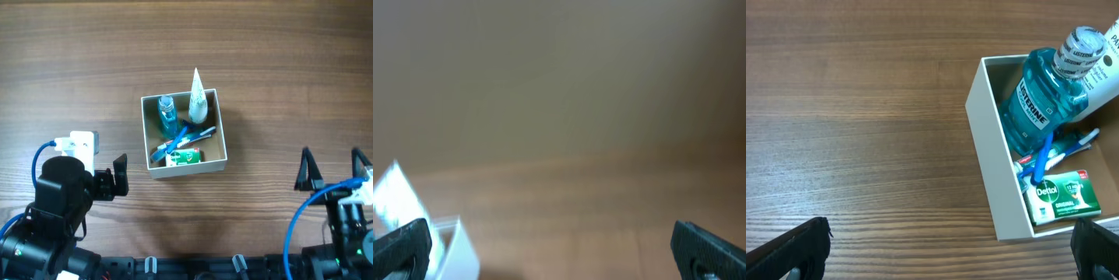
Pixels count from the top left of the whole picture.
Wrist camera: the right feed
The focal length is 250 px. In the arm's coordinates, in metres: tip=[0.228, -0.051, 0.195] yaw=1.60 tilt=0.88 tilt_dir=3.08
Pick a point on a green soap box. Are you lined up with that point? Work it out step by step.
Green soap box: at (1062, 198)
Going straight down, the gripper lands at: (930, 244)
Gap right in the image: about 0.152 m
Gap up in the image: about 0.052 m
Image right, in the arm's axes = (cos(yaw), sin(yaw)) = (cos(1.60), sin(1.60)) = (-0.029, 1.000)
Image up, in the arm's axes = (-sin(yaw), cos(yaw)) = (-1.000, -0.029)
Move = gap right * image right + gap up * image up = 0.152 * (-0.029, 1.000) + 0.052 * (-1.000, -0.029) = (-0.056, 0.150) m
New position = tip + move = (0.228, -0.051) + (-0.056, 0.150) = (0.172, 0.099) m
Distance to move = sqrt((-0.056)^2 + 0.150^2) = 0.160 m
Lined up (within 0.02 m)? 0.160 >= 0.02, so no
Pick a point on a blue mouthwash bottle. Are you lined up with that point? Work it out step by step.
Blue mouthwash bottle: at (1038, 105)
Going straight down, the gripper lands at: (930, 244)
Gap right in the image: about 0.099 m
Gap up in the image: about 0.128 m
Image right, in the arm's axes = (cos(yaw), sin(yaw)) = (cos(1.60), sin(1.60)) = (-0.029, 1.000)
Image up, in the arm's axes = (-sin(yaw), cos(yaw)) = (-1.000, -0.029)
Move = gap right * image right + gap up * image up = 0.099 * (-0.029, 1.000) + 0.128 * (-1.000, -0.029) = (-0.131, 0.095) m
New position = tip + move = (0.228, -0.051) + (-0.131, 0.095) = (0.097, 0.044) m
Distance to move = sqrt((-0.131)^2 + 0.095^2) = 0.162 m
Lined up (within 0.02 m)? 0.162 >= 0.02, so no
